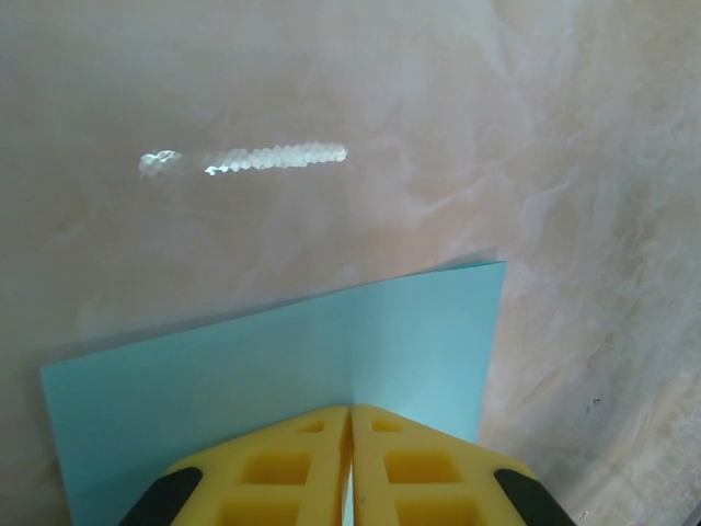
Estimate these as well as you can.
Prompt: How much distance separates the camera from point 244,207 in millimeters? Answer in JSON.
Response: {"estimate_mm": 67}

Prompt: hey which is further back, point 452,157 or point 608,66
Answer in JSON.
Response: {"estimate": "point 608,66"}

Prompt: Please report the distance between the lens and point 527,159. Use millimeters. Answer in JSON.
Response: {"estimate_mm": 105}

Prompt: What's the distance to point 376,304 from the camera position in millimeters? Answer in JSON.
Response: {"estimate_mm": 88}

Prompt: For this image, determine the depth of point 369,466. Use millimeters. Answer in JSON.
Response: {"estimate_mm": 64}

